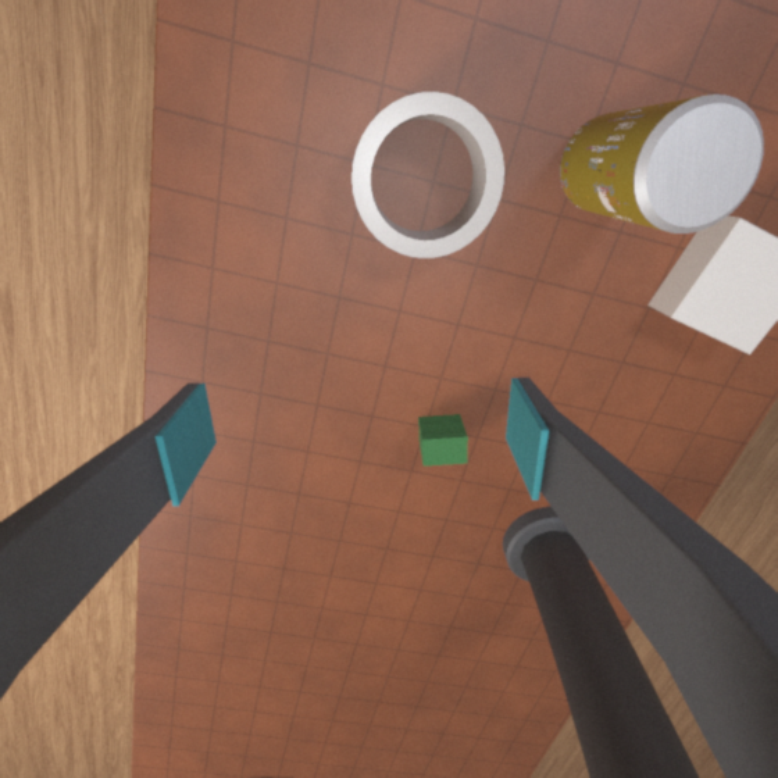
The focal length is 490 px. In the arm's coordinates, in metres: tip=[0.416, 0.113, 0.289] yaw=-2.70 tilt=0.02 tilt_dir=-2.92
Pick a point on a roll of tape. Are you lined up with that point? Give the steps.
Roll of tape: at (481, 185)
Going straight down, the gripper lands at: (368, 263)
Error right in the picture ~ 0.080 m
Error up in the picture ~ 0.059 m
Picture right, in the arm's axes = (cos(yaw), sin(yaw)) = (cos(-2.70), sin(-2.70)) = (-0.904, -0.427)
Picture up, in the arm's axes = (-sin(yaw), cos(yaw)) = (0.427, -0.904)
Move = error right * picture right + error up * picture up = 0.080 * (-0.904, -0.427) + 0.059 * (0.427, -0.904) = (-0.047, -0.087) m
New position = tip + move = (0.416, 0.113) + (-0.047, -0.087) = (0.369, 0.026) m
Length of the move = sqrt((-0.047)**2 + (-0.087)**2) = 0.099 m
Lined up (within 0.02 m)? 0.099 >= 0.02, so no
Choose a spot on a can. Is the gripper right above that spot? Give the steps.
Can: at (666, 163)
Going straight down, the gripper lands at: (368, 263)
Error right in the picture ~ 0.156 m
Error up in the picture ~ 0.072 m
Picture right, in the arm's axes = (cos(yaw), sin(yaw)) = (cos(-2.70), sin(-2.70)) = (-0.904, -0.427)
Picture up, in the arm's axes = (-sin(yaw), cos(yaw)) = (0.427, -0.904)
Move = error right * picture right + error up * picture up = 0.156 * (-0.904, -0.427) + 0.072 * (0.427, -0.904) = (-0.110, -0.132) m
New position = tip + move = (0.416, 0.113) + (-0.110, -0.132) = (0.306, -0.019) m
Length of the move = sqrt((-0.110)**2 + (-0.132)**2) = 0.172 m
Lined up (within 0.02 m)? 0.172 >= 0.02, so no
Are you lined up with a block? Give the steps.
Block: at (442, 439)
Going straight down, the gripper lands at: (368, 263)
Error right in the picture ~ 0.060 m
Error up in the picture ~ -0.140 m
Picture right, in the arm's axes = (cos(yaw), sin(yaw)) = (cos(-2.70), sin(-2.70)) = (-0.904, -0.427)
Picture up, in the arm's axes = (-sin(yaw), cos(yaw)) = (0.427, -0.904)
Move = error right * picture right + error up * picture up = 0.060 * (-0.904, -0.427) + (-0.140) * (0.427, -0.904) = (-0.114, 0.101) m
New position = tip + move = (0.416, 0.113) + (-0.114, 0.101) = (0.302, 0.214) m
Length of the move = sqrt((-0.114)**2 + 0.101**2) = 0.152 m
Lined up (within 0.02 m)? 0.152 >= 0.02, so no
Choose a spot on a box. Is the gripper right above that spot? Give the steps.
Box: at (725, 284)
Going straight down, the gripper lands at: (368, 263)
Error right in the picture ~ 0.269 m
Error up in the picture ~ -0.012 m
Picture right, in the arm's axes = (cos(yaw), sin(yaw)) = (cos(-2.70), sin(-2.70)) = (-0.904, -0.427)
Picture up, in the arm's axes = (-sin(yaw), cos(yaw)) = (0.427, -0.904)
Move = error right * picture right + error up * picture up = 0.269 * (-0.904, -0.427) + (-0.012) * (0.427, -0.904) = (-0.248, -0.104) m
New position = tip + move = (0.416, 0.113) + (-0.248, -0.104) = (0.168, 0.009) m
Length of the move = sqrt((-0.248)**2 + (-0.104)**2) = 0.269 m
Lined up (within 0.02 m)? 0.269 >= 0.02, so no
